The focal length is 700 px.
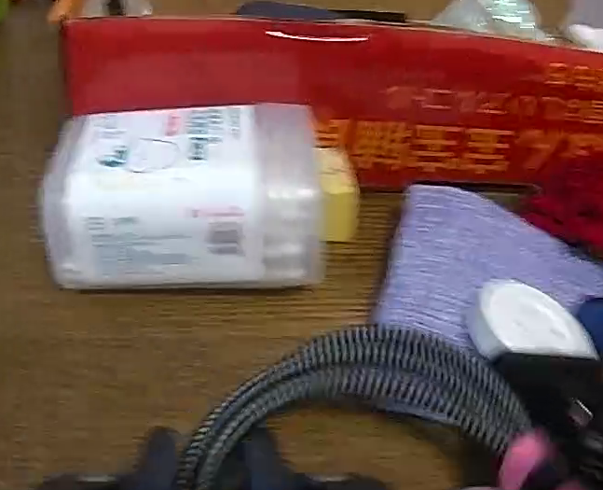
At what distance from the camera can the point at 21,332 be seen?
20.0 cm

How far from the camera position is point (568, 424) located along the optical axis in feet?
0.479

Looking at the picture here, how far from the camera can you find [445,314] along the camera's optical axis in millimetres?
201

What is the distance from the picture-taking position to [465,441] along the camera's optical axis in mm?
179

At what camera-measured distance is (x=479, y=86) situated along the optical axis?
0.827 ft

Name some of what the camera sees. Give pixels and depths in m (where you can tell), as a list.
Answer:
- braided cable [370,370]
- clear plastic tub [184,198]
- red cardboard box [408,99]: 0.253 m

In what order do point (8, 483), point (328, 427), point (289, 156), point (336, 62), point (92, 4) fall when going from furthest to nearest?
point (92, 4), point (336, 62), point (289, 156), point (328, 427), point (8, 483)

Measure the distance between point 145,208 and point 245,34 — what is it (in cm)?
7.2

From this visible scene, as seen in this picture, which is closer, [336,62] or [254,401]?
[254,401]

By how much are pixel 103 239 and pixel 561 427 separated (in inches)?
5.31

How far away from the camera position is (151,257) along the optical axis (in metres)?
0.204

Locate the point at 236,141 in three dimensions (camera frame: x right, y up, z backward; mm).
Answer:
(-20, 32, -216)

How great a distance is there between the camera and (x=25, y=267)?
0.226m

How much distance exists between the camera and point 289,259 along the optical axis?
209mm

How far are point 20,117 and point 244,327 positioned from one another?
0.600 feet

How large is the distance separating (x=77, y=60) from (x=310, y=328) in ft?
0.388

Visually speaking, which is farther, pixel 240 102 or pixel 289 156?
pixel 240 102

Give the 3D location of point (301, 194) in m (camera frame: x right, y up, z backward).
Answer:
(0.000, 0.015, -0.202)
